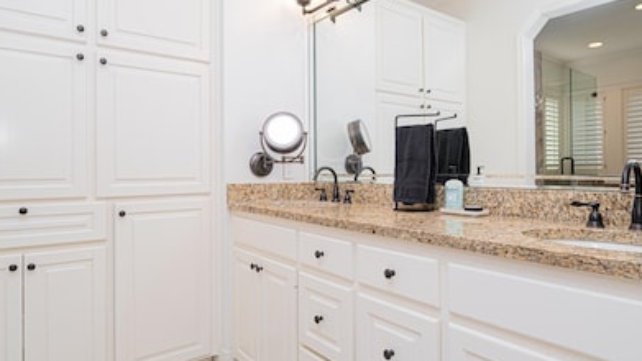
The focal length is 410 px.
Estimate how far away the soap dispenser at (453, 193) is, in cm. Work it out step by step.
Edge pixels: (455, 178), (453, 211)
Actual size: about 13.0 cm
Size in the image = sqrt((455 - 453)^2 + (211 - 178)^2) = 33 px
Distance from the camera = focal length * actual size / size in the image = 410 * 13.0 / 33 = 161.5 cm
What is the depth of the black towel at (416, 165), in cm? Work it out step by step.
Edge pixels: (414, 124), (414, 207)
Actual size: about 35.5 cm
Size in the image = 207 - 124 = 83 px
Distance from the camera = focal length * actual size / size in the image = 410 * 35.5 / 83 = 175.4 cm
